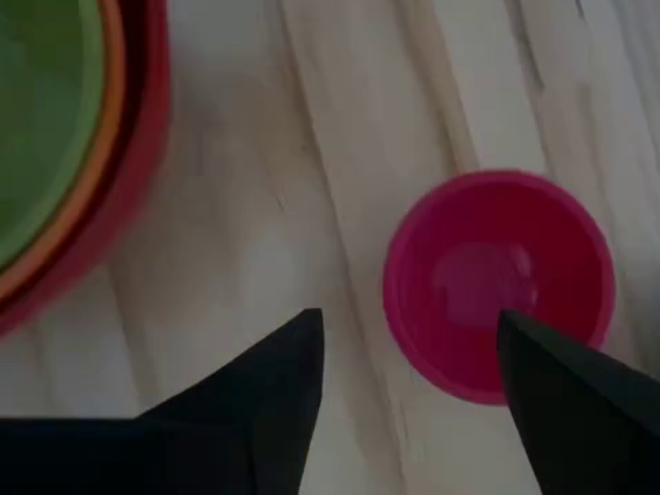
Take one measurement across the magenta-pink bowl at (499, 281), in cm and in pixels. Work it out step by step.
True span: about 11.8 cm
Edges: (396, 342), (593, 220)
Span in pixels = sqrt((593 - 396)^2 + (342 - 220)^2) = 232 px
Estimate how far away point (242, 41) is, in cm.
27.7
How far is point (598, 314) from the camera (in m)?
0.222
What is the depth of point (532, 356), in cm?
8.6
